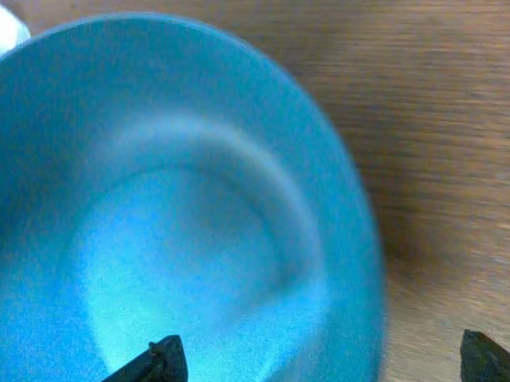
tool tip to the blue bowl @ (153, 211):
116 millimeters
